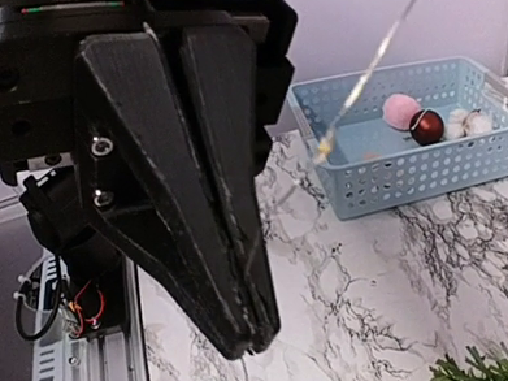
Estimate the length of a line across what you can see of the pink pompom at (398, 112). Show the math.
Real span ≈ 4.7 cm
Opposite edges: (391, 125), (408, 97)
Span in pixels = √((408 − 391)² + (125 − 97)²) = 33 px
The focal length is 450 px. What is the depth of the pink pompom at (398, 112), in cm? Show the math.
Distance = focal length × real span ÷ span in pixels = 450 × 4.7 ÷ 33 = 64.1 cm
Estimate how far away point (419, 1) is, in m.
0.672
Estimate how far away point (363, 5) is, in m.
0.647
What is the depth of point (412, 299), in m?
0.416
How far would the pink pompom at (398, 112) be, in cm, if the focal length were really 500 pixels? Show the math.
Distance = focal length × real span ÷ span in pixels = 500 × 4.7 ÷ 33 = 71.2 cm
